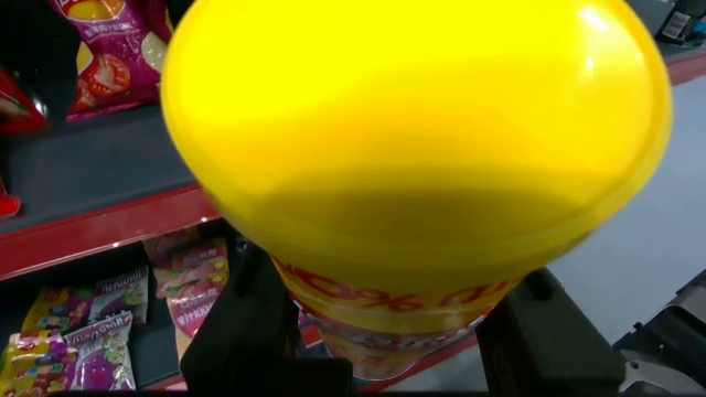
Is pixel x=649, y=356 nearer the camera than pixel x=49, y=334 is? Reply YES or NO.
YES

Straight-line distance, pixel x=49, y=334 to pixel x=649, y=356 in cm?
Around 92.8 centimetres.

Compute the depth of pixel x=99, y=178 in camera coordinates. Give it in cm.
Depth: 36.1 centimetres.

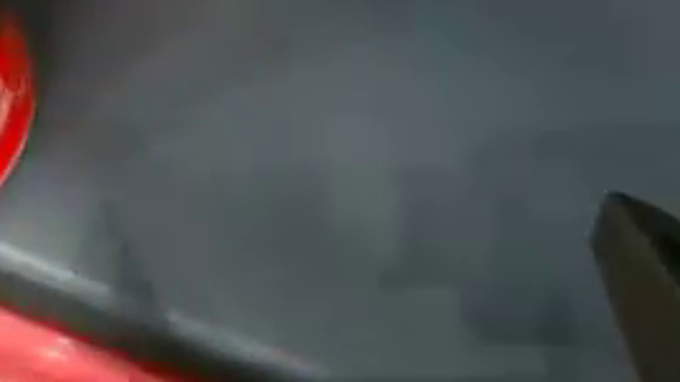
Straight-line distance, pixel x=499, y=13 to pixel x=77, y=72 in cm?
Around 9.6 centimetres.

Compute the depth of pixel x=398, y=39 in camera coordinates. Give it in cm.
Depth: 19.5 centimetres.

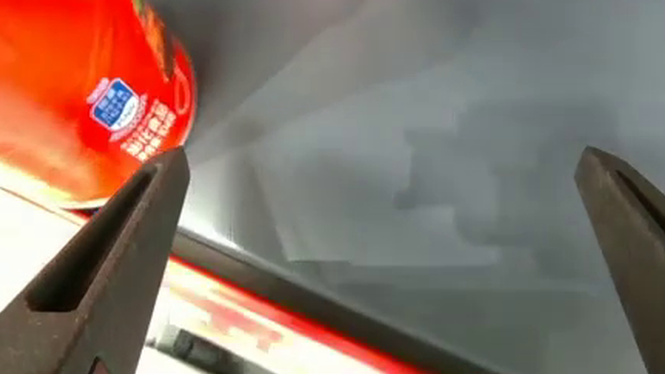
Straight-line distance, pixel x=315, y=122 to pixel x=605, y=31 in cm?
Around 11.0 centimetres.

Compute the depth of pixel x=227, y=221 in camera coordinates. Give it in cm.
Depth: 16.2 centimetres.

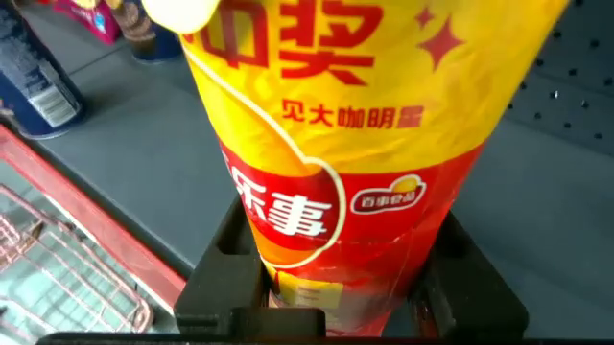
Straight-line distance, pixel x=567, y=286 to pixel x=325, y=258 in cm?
Around 24.1 centimetres.

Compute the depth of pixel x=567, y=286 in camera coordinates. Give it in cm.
Depth: 22.4 centimetres.

